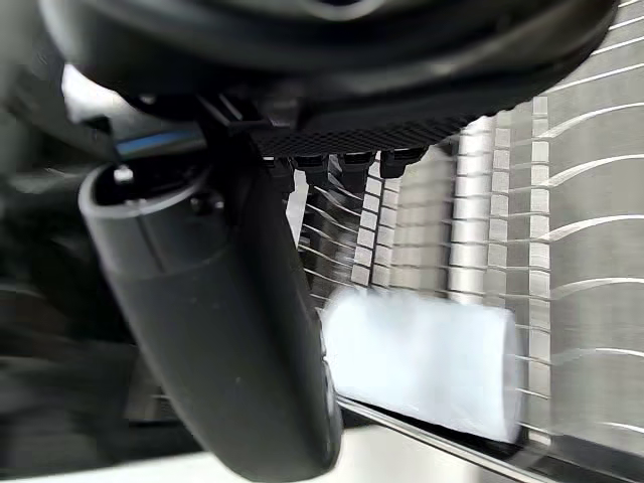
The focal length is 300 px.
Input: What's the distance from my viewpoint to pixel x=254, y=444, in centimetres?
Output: ~7.5 cm.
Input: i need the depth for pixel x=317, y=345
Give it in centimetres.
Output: ~8.5 cm.
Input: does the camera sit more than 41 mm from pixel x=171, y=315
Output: Yes.
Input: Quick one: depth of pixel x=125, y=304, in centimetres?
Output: ~5.4 cm.
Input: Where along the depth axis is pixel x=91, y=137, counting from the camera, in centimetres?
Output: ~19.9 cm.
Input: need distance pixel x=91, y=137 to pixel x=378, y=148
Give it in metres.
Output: ~0.211 m.
